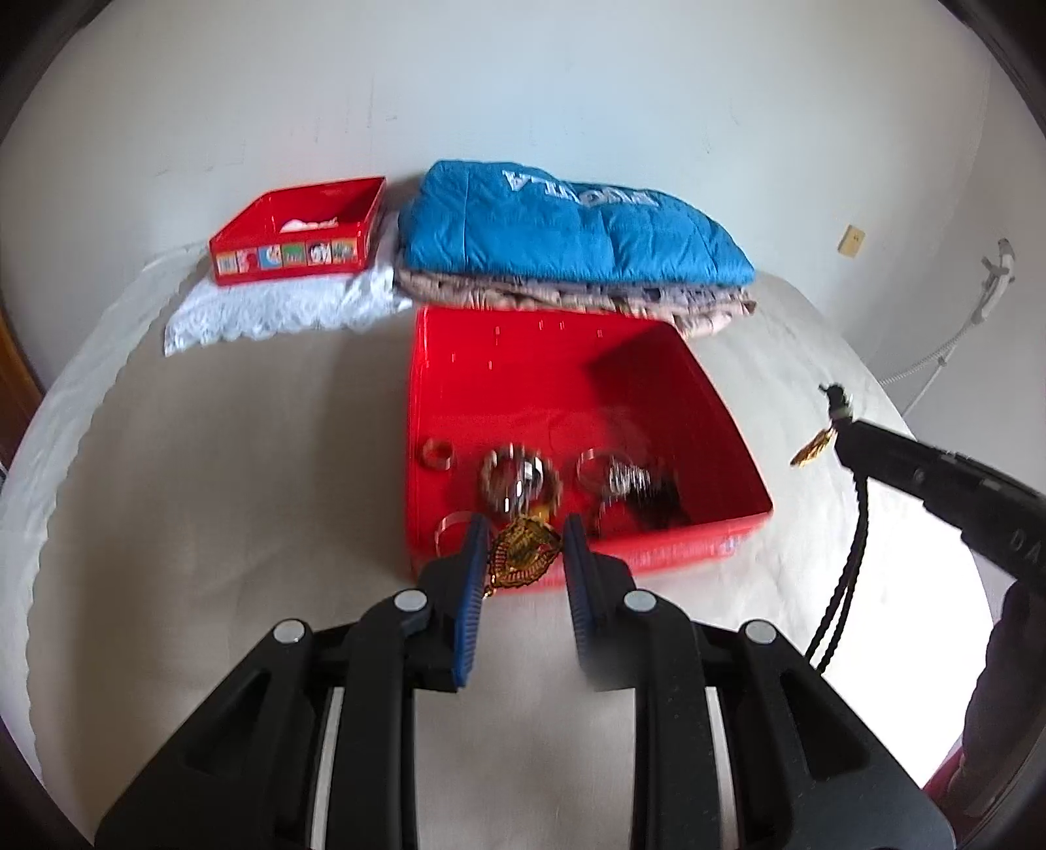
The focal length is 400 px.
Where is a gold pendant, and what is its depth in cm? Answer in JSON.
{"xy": [528, 544], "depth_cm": 12.1}
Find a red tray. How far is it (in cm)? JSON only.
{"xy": [561, 385], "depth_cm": 39.1}
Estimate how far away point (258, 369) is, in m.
0.344
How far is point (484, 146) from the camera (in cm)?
54.7
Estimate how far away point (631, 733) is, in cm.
19.4
